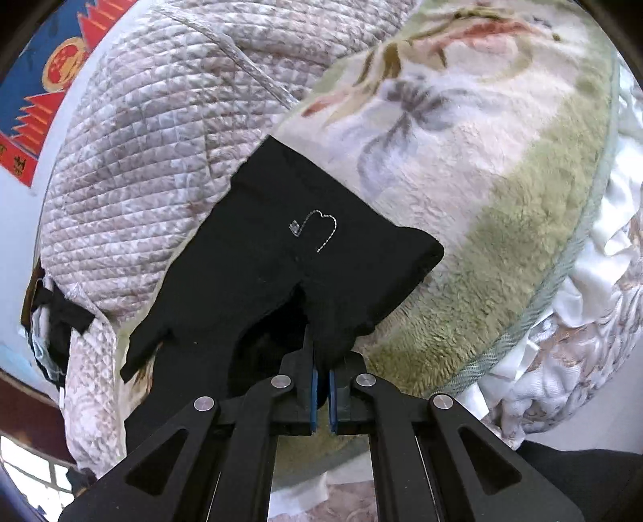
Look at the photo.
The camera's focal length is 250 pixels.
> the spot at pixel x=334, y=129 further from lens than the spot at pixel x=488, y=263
Yes
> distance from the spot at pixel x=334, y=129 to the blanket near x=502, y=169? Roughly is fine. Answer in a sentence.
My estimate is 0.20 m.
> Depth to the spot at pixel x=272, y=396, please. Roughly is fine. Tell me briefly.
Approximately 0.07 m.
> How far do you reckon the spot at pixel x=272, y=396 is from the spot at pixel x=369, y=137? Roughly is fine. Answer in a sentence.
They're about 0.22 m apart.
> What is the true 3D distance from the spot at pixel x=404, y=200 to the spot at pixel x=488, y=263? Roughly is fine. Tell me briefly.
approx 0.07 m
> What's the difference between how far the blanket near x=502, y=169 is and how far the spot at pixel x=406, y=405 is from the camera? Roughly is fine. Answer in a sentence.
That's about 0.03 m.
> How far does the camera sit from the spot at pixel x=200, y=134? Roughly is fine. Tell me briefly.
Estimated at 0.38 m.
